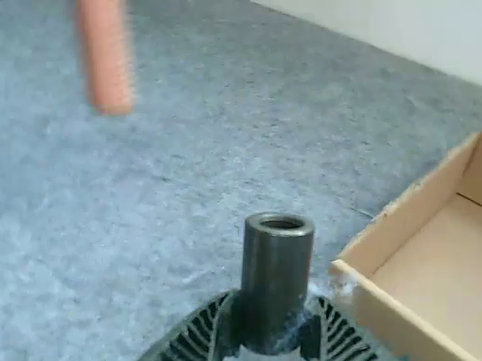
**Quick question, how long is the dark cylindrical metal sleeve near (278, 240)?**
1.5 in

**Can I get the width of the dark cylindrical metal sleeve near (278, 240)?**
0.7 in

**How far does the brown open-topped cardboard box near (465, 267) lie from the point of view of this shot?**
9.6 in

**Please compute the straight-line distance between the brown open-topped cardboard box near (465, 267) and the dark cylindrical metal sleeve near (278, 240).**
6.8 in

